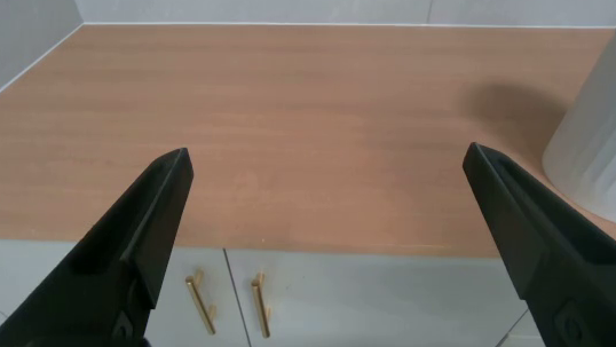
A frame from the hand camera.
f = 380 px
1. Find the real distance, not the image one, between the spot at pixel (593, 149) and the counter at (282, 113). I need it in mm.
396 millimeters
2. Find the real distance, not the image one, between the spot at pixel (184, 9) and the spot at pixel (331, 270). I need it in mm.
712 millimeters
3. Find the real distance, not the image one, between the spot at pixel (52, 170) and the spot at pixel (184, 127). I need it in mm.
182 millimeters
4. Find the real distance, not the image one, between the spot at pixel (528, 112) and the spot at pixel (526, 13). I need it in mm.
370 millimeters
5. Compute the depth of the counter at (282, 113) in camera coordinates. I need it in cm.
58.1 centimeters
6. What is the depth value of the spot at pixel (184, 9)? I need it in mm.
848 millimeters
